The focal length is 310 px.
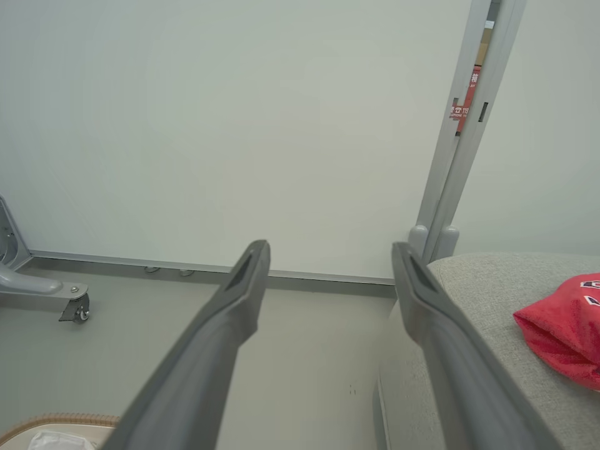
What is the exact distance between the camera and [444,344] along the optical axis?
0.069 m

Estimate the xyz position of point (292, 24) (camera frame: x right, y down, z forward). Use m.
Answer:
(-0.013, -0.329, 0.499)

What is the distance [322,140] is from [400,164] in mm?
162

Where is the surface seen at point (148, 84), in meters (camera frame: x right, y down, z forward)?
(-0.274, -0.254, 0.566)

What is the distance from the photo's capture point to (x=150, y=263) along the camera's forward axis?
77.7cm

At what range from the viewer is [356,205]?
651mm

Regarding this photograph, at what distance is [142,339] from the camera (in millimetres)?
665

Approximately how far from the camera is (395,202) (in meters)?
0.639

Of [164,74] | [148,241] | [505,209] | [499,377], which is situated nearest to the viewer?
[499,377]

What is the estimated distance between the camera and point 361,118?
56.2 cm

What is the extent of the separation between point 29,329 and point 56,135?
420 millimetres

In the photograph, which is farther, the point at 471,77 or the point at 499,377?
the point at 471,77

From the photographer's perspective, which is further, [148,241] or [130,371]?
[148,241]

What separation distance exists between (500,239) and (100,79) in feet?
2.860

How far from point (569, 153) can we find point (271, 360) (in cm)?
71.8

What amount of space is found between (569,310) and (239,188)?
22.24 inches

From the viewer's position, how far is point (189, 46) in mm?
529

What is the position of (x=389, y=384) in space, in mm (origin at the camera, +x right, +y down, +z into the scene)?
(123, 221, 417)

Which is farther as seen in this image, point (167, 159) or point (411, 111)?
point (167, 159)

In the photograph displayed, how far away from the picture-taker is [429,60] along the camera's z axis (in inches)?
19.93

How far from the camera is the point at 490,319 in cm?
29.8

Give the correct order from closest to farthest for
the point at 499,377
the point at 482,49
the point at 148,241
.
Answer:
the point at 499,377, the point at 482,49, the point at 148,241

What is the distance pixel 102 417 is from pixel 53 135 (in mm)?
545
